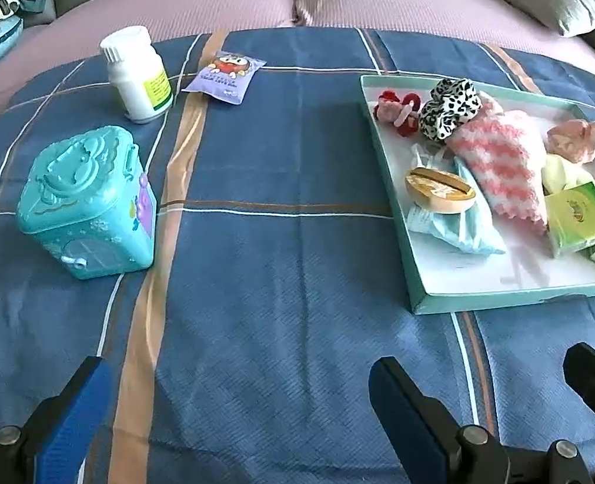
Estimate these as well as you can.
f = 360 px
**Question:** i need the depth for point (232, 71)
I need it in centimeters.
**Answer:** 35 cm

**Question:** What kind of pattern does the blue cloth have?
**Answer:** The blue cloth has white and brown stripes running across it in both directions.

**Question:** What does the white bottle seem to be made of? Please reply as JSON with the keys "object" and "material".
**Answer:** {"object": "white bottle", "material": "plastic"}

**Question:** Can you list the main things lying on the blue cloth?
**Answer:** There is a teal toy box, a white bottle with a green label, a small purple packet, and a green-rimmed tray holding scrunchies, a pink and white fuzzy item, a light blue packet, a round wooden-looking object and a green pack.

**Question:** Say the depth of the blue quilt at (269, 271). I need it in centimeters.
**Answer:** 24 cm

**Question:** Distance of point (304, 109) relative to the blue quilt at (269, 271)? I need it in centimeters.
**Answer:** 18 cm

